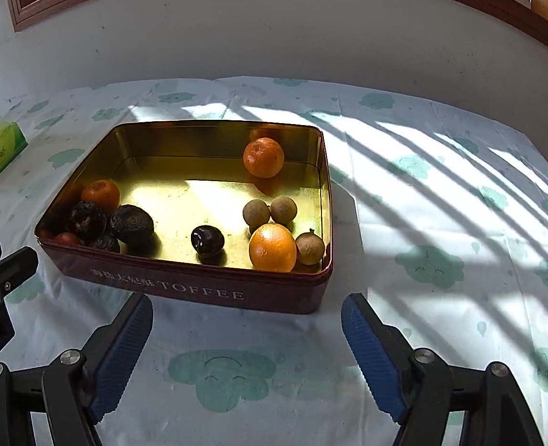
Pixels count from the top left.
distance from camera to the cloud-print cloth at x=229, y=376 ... 17.2 centimeters
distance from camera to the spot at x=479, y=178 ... 32.6 centimeters
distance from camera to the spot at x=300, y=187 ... 29.5 centimeters
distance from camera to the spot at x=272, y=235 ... 21.1 centimeters
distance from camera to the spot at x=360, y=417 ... 15.3 centimeters
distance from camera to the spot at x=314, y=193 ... 28.9 centimeters
